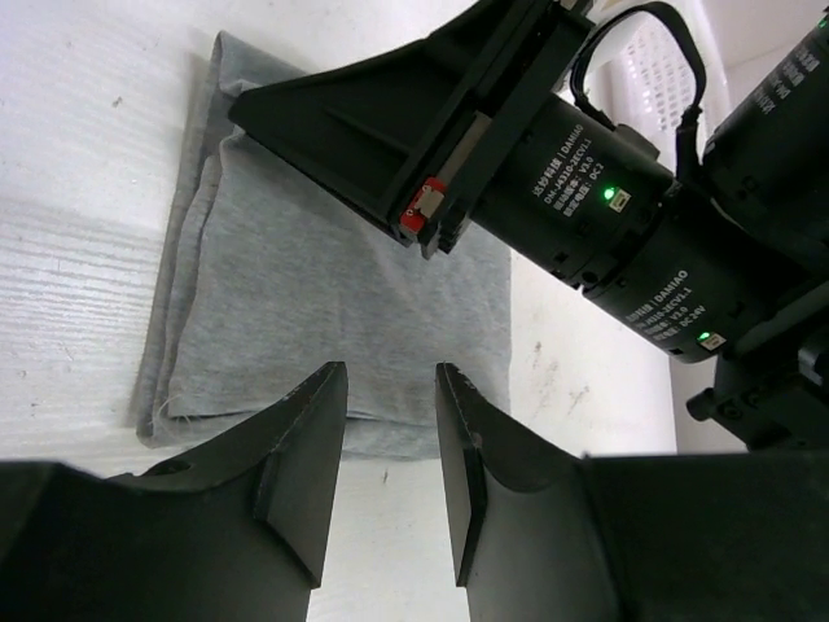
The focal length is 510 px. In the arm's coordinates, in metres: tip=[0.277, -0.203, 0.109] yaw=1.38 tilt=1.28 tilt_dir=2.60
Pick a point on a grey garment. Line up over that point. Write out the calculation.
Grey garment: at (280, 284)
Going straight down, the gripper lands at: (242, 391)
Gap right in the image ≈ 0.015 m
Gap up in the image ≈ 0.048 m
Image right, in the arm's axes = (cos(yaw), sin(yaw)) = (cos(1.38), sin(1.38)) = (0.190, 0.982)
Image up, in the arm's axes = (-sin(yaw), cos(yaw)) = (-0.982, 0.190)
Move = gap right × image right + gap up × image up = 0.015 × (0.190, 0.982) + 0.048 × (-0.982, 0.190) = (-0.044, 0.024) m
New position = tip + move = (0.277, -0.203) + (-0.044, 0.024) = (0.233, -0.179) m
Length of the move = √((-0.044)² + 0.024²) = 0.050 m
Lined up before the move (within 0.02 m)? 0.050 ≥ 0.02, so no
